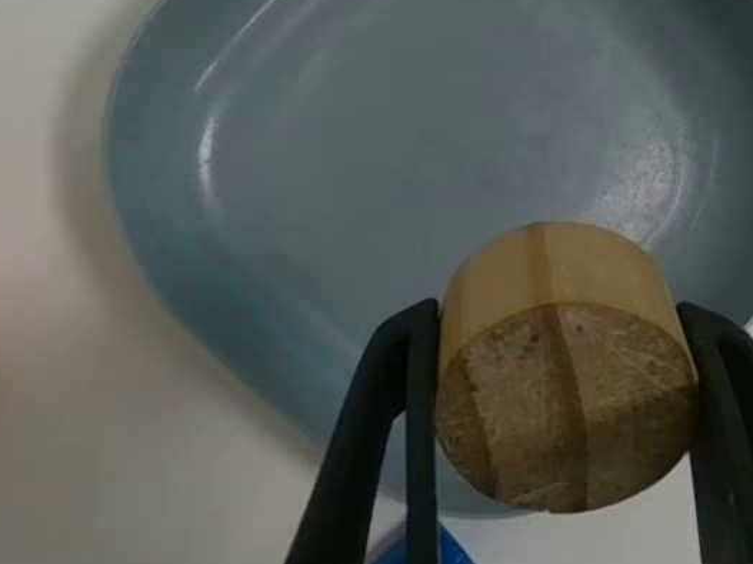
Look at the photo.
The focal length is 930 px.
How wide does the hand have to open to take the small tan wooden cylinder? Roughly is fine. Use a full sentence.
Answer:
A gripper closing on the small tan wooden cylinder needs an opening of about 3cm.
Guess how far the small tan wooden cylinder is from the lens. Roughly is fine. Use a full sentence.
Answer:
In camera coordinates, the small tan wooden cylinder has a depth of 11cm.
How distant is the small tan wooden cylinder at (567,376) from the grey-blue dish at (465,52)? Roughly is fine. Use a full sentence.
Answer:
The grey-blue dish at (465,52) and the small tan wooden cylinder at (567,376) are 12cm apart.
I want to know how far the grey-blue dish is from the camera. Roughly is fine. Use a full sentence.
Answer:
Looking through the camera, the grey-blue dish is about 21cm away.
